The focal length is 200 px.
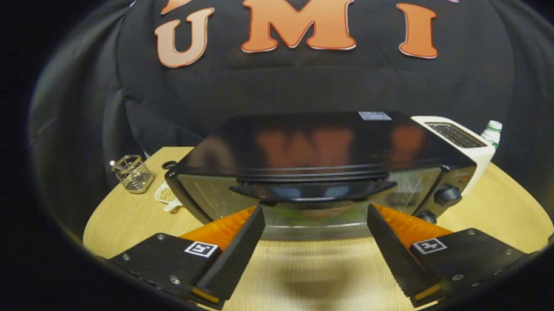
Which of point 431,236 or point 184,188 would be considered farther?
point 184,188

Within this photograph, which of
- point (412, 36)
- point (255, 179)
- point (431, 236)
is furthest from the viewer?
point (412, 36)

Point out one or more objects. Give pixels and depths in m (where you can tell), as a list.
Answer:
- door handle (313, 189): 0.175 m
- round table (122, 219)

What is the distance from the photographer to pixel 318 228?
10.71 inches

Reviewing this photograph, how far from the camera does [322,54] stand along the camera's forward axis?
0.577 m

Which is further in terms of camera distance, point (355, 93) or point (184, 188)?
point (355, 93)

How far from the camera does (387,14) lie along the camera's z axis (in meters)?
0.429

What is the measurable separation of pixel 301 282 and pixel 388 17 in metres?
0.849

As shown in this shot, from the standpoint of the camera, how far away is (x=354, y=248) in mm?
274

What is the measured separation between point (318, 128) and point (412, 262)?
25.2cm

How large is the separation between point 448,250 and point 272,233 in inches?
10.58

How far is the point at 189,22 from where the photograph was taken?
1.924 ft

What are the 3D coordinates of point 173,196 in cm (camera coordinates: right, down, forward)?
(-26.4, 12.1, 44.5)

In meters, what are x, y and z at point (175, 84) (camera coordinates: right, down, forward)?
(-0.475, -0.343, 0.756)

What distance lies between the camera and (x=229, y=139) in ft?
0.933

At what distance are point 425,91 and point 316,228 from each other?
69.3 cm

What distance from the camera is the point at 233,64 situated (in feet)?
2.164

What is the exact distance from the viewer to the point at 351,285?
208mm
